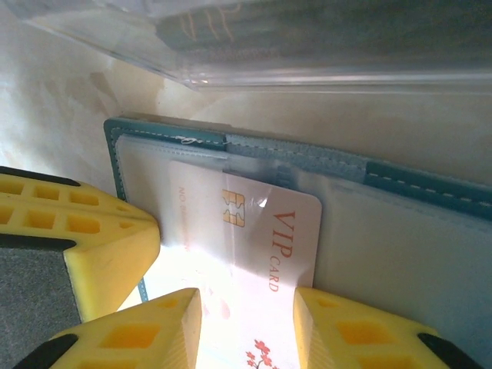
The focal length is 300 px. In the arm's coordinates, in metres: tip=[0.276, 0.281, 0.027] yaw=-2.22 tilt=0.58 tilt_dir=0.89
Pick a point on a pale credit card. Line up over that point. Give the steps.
Pale credit card: at (247, 236)
Where the gripper would land: (262, 285)
Error right in the picture ~ -0.006 m
Error up in the picture ~ 0.017 m
Picture right, in the arm's axes = (cos(yaw), sin(yaw)) = (cos(-2.22), sin(-2.22)) = (-0.605, -0.797)
Picture up, in the arm's axes = (-sin(yaw), cos(yaw)) = (0.797, -0.605)
Move = error right * picture right + error up * picture up = -0.006 * (-0.605, -0.797) + 0.017 * (0.797, -0.605) = (0.017, -0.006) m
Goal = tip + move = (0.276, 0.281) + (0.017, -0.006) = (0.293, 0.275) m
Distance to move = sqrt(0.017**2 + (-0.006)**2) = 0.018 m
Lined up to begin with (within 0.02 m)? 0.018 < 0.02, so yes
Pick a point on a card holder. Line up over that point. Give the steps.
Card holder: at (405, 234)
Where the gripper would land: (262, 285)
Error right in the picture ~ 0.036 m
Error up in the picture ~ 0.030 m
Picture right, in the arm's axes = (cos(yaw), sin(yaw)) = (cos(-2.22), sin(-2.22)) = (-0.605, -0.797)
Picture up, in the arm's axes = (-sin(yaw), cos(yaw)) = (0.797, -0.605)
Move = error right * picture right + error up * picture up = 0.036 * (-0.605, -0.797) + 0.030 * (0.797, -0.605) = (0.002, -0.047) m
Goal = tip + move = (0.276, 0.281) + (0.002, -0.047) = (0.278, 0.234) m
Distance to move = sqrt(0.002**2 + (-0.047)**2) = 0.047 m
Lined up to begin with (within 0.02 m)? 0.047 >= 0.02, so no
